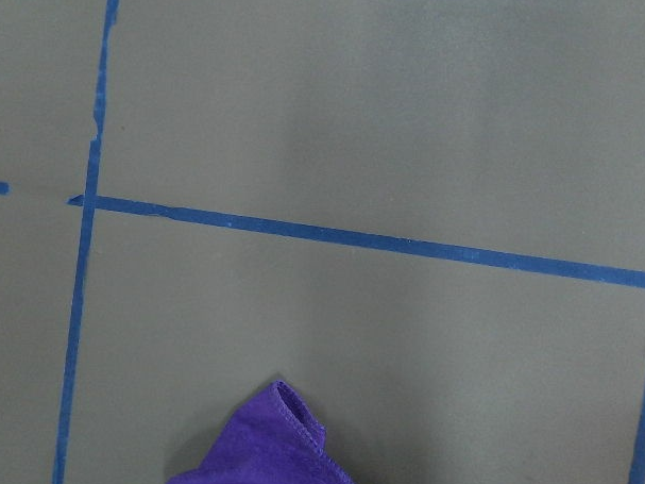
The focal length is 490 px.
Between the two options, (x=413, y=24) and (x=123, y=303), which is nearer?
(x=413, y=24)

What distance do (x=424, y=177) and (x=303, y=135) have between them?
0.287 feet

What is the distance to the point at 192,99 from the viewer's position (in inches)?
13.94

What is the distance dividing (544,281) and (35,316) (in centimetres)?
37.3

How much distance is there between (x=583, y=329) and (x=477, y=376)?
7.2 cm

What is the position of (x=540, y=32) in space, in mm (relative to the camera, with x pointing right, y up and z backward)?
(137, 132, -307)

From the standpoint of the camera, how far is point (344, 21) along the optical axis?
331 mm

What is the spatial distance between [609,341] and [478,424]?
9.8cm

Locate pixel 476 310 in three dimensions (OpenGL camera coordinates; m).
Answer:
(0.101, -0.045, -0.320)

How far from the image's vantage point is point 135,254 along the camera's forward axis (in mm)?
367

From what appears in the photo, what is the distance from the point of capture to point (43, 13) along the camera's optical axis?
1.231ft

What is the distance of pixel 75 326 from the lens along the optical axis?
1.240 ft

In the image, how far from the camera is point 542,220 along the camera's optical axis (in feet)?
1.018

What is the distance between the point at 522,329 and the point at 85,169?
1.087ft

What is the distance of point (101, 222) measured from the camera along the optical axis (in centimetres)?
37.1

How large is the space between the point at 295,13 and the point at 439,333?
0.781 ft

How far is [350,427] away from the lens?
13.41 inches

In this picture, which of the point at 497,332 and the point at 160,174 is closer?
the point at 497,332

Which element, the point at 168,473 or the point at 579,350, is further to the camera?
the point at 168,473

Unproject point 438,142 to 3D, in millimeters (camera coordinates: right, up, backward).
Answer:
(76, 66, -322)

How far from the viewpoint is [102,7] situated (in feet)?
1.199
